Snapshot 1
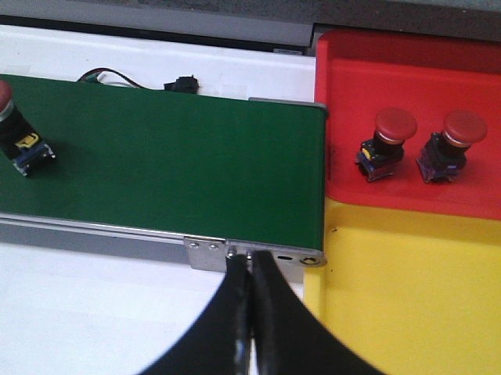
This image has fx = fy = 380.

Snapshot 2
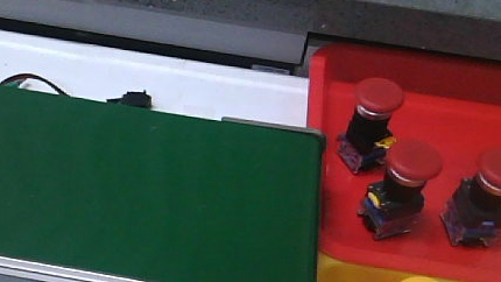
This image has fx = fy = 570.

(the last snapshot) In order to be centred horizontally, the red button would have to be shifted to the left.
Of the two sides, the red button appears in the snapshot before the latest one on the right.
